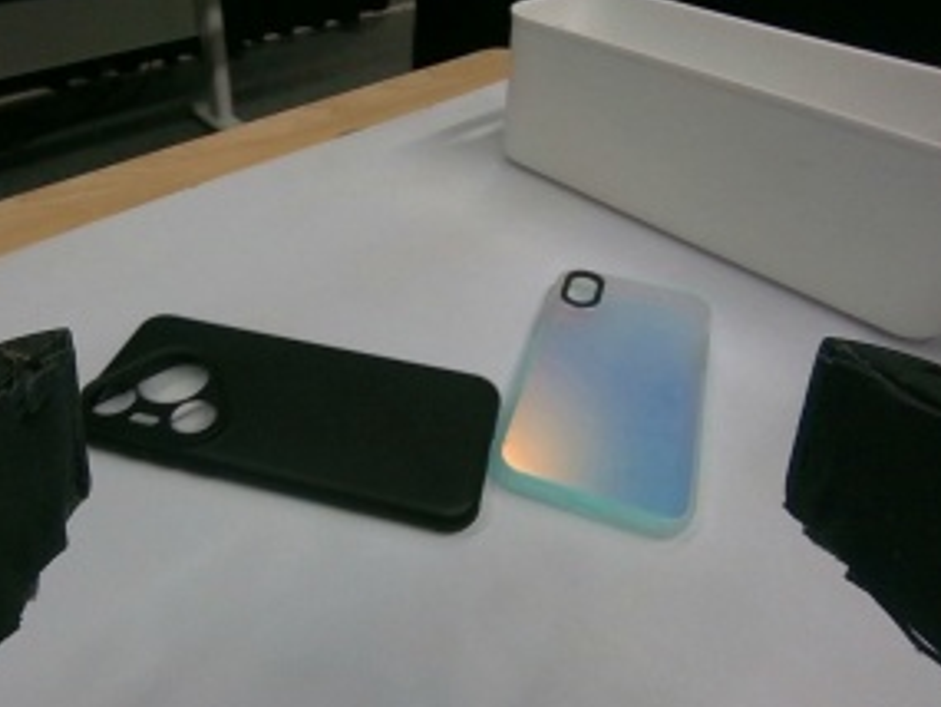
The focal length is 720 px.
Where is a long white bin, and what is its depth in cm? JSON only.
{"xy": [850, 166], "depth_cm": 31.7}
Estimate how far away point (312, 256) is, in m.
0.387
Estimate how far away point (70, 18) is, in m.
1.577
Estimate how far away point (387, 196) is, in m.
0.436
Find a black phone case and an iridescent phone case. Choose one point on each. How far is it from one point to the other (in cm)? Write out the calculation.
Black phone case: at (348, 427), depth: about 28.1 cm
Iridescent phone case: at (595, 450), depth: about 28.2 cm
Gap in the image plane: about 9.8 cm
Depth gap = 28.2 - 28.1 = 0.1 cm
Distance = sqrt(gap in the image plane^2 + depth gap^2) = sqrt(9.8^2 + 0.1^2) = 9.8 cm
